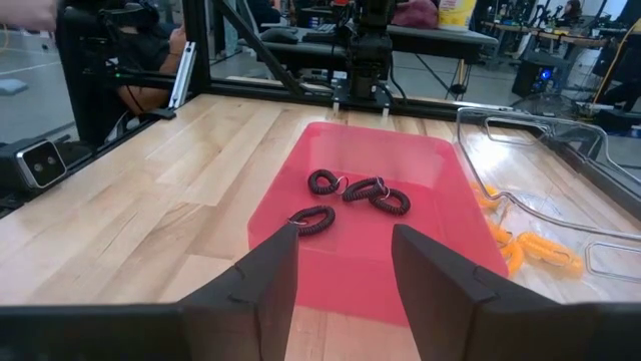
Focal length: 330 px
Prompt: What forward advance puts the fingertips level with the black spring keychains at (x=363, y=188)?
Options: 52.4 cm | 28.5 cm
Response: 28.5 cm

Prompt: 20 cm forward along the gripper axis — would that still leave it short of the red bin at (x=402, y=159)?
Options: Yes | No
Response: Yes

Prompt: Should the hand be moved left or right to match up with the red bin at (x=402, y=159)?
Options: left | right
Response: right

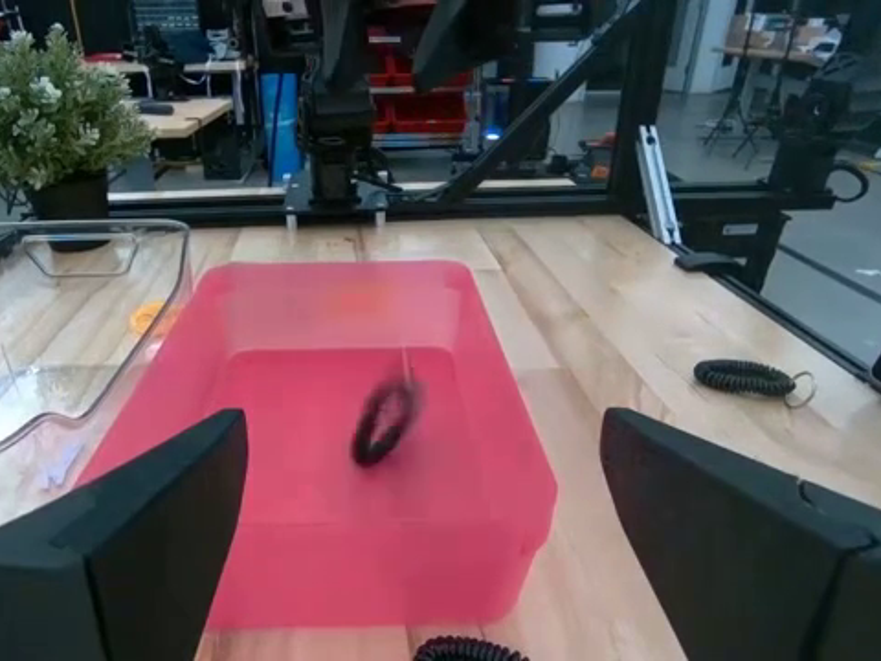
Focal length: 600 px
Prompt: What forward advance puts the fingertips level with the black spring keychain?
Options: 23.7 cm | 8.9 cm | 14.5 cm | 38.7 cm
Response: 23.7 cm

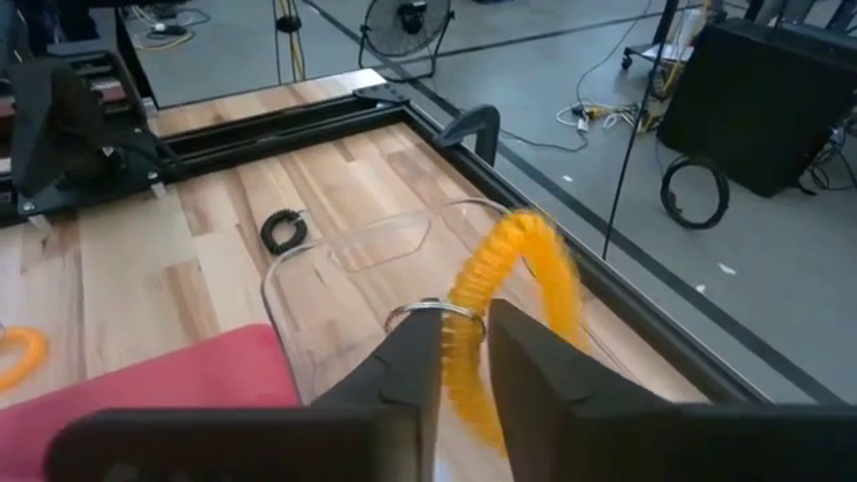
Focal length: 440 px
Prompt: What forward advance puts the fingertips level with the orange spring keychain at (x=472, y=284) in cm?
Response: 0.6 cm

